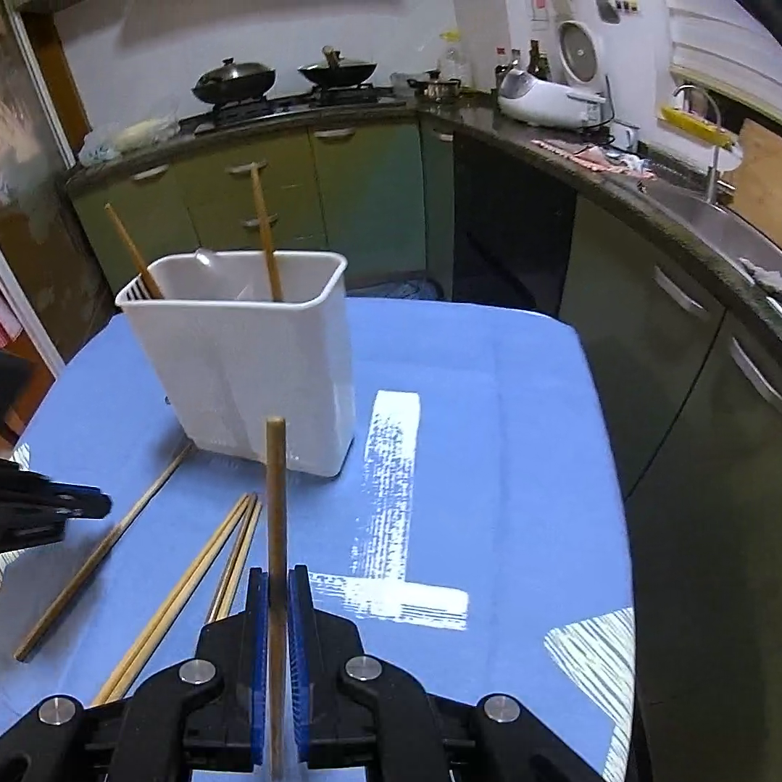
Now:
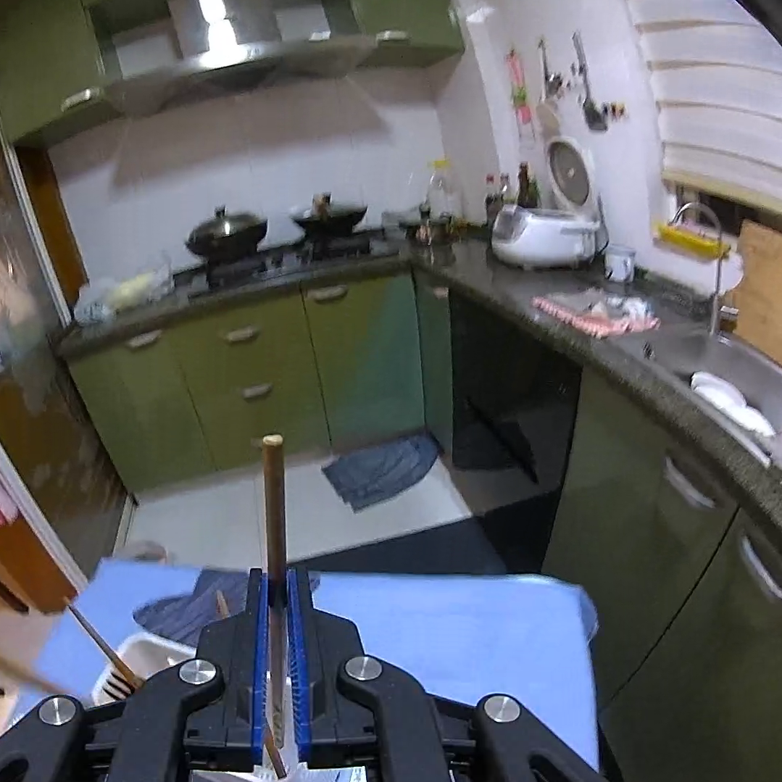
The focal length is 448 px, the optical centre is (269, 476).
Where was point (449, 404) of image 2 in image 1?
[451, 244]
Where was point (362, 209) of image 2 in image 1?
[371, 65]
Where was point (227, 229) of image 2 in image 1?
[235, 75]
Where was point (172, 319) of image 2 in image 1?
[179, 154]
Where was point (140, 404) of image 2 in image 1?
[144, 235]
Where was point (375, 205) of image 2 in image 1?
[384, 66]
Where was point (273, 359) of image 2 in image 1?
[278, 192]
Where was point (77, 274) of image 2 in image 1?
[81, 124]
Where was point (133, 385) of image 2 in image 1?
[138, 217]
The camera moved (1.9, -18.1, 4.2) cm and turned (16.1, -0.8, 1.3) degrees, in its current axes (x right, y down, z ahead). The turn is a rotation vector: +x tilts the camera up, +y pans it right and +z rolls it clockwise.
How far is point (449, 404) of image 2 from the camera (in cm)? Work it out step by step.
Match in image 1: (451, 244)
Lens distortion: too large to triangulate
Depth ≈ 142.4 cm
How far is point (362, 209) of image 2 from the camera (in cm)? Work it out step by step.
Match in image 1: (371, 65)
Lens distortion: too large to triangulate
Depth ≈ 141.7 cm
